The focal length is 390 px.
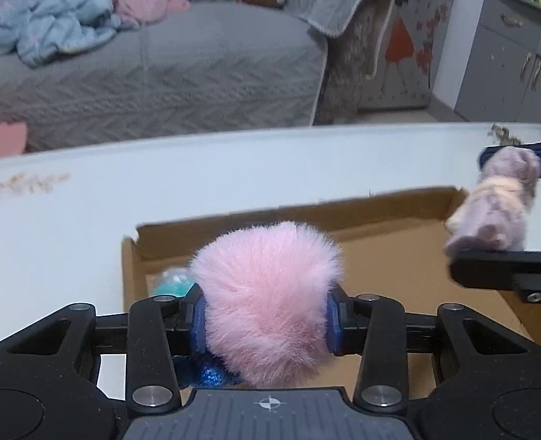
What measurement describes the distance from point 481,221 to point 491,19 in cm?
157.8

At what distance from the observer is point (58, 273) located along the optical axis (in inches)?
11.82

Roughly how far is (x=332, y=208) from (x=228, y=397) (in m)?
0.287

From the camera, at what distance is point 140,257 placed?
11.41 inches

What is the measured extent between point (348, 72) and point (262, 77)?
0.326m

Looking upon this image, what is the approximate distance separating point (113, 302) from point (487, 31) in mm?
1640

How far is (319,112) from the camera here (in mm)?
1314

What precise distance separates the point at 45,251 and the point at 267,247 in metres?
0.270

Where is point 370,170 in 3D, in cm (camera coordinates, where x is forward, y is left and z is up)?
(46.1, -12.2, 5.9)

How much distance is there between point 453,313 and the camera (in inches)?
3.95

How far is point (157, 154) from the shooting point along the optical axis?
44.4cm

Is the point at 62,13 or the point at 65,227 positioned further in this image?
the point at 62,13

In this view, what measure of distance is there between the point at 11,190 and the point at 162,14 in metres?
1.040

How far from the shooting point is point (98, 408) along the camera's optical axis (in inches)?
2.11

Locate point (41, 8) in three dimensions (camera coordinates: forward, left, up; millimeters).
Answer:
(893, 692, 624)

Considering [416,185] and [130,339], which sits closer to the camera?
[130,339]

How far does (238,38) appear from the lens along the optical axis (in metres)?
1.074

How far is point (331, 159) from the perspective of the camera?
18.55 inches

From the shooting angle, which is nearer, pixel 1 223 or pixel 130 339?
pixel 130 339

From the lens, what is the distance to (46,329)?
0.084m

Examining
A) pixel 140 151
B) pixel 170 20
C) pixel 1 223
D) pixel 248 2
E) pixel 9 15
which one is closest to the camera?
pixel 1 223

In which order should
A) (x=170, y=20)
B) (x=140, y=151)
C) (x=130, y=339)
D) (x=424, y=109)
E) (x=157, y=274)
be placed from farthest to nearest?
(x=424, y=109), (x=170, y=20), (x=140, y=151), (x=157, y=274), (x=130, y=339)

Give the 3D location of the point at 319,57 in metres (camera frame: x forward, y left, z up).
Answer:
(1.142, -0.156, 0.506)
